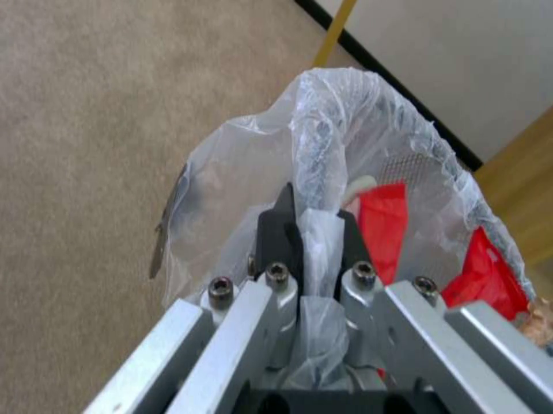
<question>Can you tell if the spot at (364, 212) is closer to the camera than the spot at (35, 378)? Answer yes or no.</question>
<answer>yes</answer>
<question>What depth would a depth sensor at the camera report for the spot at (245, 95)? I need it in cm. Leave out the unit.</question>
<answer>72.4</answer>
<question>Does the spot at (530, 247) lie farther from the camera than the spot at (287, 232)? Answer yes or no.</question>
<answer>yes</answer>
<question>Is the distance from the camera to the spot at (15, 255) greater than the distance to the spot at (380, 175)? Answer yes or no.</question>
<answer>yes</answer>
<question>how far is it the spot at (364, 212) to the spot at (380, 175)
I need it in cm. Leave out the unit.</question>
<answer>2.7</answer>
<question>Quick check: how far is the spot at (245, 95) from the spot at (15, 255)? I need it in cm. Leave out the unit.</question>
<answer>52.2</answer>
